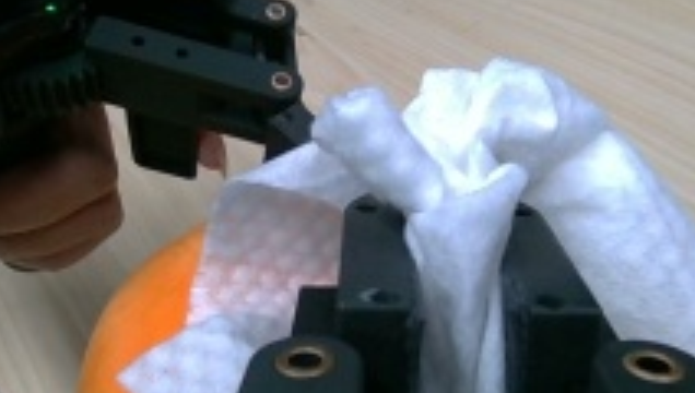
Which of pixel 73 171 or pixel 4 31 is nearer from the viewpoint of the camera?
pixel 4 31

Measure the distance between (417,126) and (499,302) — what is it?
0.035m

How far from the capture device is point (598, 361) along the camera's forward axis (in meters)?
0.067

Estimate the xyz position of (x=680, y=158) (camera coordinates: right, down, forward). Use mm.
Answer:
(136, -15, 287)

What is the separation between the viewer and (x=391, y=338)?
0.241 feet

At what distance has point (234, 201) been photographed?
0.110 m

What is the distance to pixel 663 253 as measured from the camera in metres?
0.099

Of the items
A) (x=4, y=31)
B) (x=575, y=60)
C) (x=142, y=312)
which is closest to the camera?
(x=142, y=312)

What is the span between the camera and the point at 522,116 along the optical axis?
4.15 inches

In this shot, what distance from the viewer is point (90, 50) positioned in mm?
158

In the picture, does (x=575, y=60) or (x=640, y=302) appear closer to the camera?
(x=640, y=302)

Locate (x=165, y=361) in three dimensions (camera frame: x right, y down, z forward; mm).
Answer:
(-26, 24, 103)

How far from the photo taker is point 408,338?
7.4 cm

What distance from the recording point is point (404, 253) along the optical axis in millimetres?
85

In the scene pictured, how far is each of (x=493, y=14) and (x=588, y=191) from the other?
1.014ft

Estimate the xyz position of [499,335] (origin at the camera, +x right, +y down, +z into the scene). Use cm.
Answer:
(1.8, 1.6, 8.3)

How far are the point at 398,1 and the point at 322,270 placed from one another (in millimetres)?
340

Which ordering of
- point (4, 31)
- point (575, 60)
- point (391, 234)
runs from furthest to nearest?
1. point (575, 60)
2. point (4, 31)
3. point (391, 234)

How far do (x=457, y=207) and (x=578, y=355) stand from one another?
0.023 m

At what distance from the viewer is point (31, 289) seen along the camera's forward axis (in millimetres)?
292

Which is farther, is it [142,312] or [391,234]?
[142,312]
